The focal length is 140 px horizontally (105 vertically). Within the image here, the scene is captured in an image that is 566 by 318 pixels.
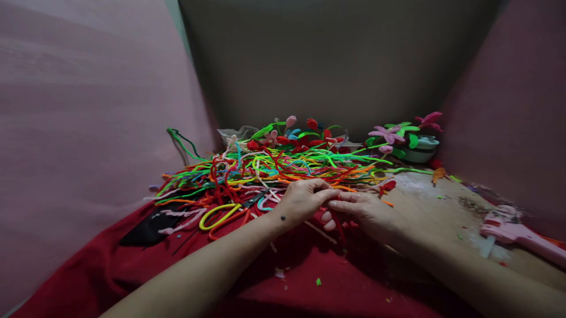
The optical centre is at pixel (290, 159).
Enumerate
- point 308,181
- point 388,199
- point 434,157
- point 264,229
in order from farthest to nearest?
point 434,157, point 388,199, point 308,181, point 264,229

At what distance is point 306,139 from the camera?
0.454 m

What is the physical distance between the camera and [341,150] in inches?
18.43

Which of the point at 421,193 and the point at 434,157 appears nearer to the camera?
the point at 421,193

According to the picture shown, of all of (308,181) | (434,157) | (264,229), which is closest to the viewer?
(264,229)

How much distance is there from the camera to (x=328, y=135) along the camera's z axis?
0.429 meters

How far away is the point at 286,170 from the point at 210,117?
0.404m

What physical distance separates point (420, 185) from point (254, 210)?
41.0 cm

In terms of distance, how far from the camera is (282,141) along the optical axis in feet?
1.348

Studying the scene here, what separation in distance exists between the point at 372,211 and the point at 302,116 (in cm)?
53.8

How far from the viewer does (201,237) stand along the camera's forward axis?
258 mm

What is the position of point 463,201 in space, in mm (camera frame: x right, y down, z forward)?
(372, 121, 302)

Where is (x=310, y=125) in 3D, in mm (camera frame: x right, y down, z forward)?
(61, -134, 432)

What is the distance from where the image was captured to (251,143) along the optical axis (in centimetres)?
42.0

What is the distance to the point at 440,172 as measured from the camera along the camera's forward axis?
0.386 metres

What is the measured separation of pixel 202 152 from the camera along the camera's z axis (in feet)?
1.569

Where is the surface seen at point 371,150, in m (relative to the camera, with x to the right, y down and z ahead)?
(0.270, -0.036, 0.468)

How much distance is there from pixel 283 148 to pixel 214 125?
0.301 metres

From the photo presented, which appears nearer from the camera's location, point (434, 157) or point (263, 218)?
point (263, 218)

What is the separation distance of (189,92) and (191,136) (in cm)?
17.2

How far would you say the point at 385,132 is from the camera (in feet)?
1.346

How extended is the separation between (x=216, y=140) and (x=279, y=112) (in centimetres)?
30.8
